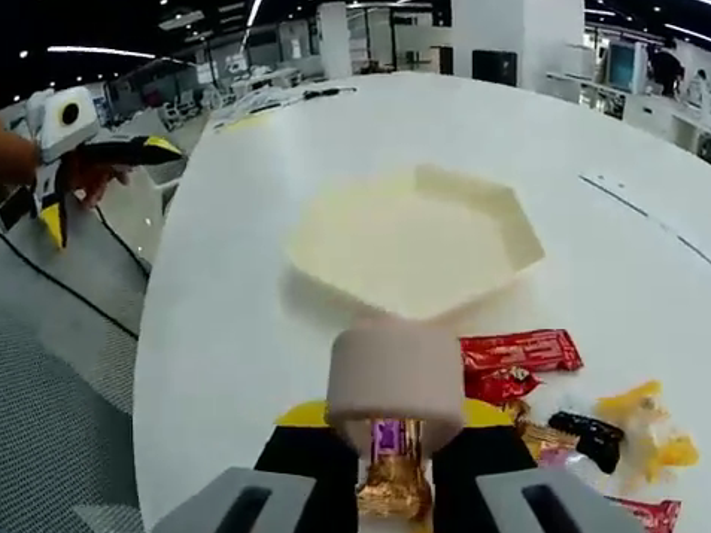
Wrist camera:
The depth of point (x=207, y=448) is 16 cm.
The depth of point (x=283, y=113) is 92 cm.
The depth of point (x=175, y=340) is 24 cm.
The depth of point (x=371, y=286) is 25 cm.
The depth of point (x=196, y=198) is 47 cm.
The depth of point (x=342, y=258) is 28 cm.
